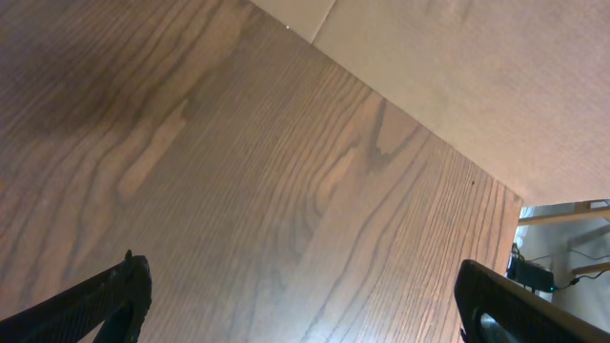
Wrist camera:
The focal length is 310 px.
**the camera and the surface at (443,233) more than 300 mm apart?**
yep

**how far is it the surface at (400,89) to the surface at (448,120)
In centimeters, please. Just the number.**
7.5

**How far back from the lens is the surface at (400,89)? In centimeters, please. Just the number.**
39.0

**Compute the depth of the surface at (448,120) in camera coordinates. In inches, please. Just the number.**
15.7

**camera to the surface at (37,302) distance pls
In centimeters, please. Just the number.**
25.6

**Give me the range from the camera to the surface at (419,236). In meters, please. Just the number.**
0.390

